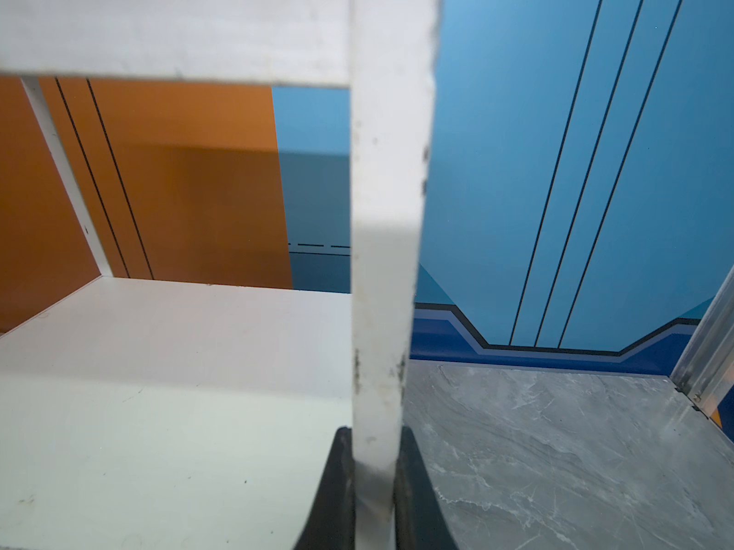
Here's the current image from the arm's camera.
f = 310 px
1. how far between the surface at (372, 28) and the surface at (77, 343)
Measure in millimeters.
299 mm
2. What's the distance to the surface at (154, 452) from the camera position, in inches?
6.7 in
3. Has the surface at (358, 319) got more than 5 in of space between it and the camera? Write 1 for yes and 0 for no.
0
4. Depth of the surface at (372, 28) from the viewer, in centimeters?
4.1 cm
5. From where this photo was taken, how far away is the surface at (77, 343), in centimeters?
23.9 cm
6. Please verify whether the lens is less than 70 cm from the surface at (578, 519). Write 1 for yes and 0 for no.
1
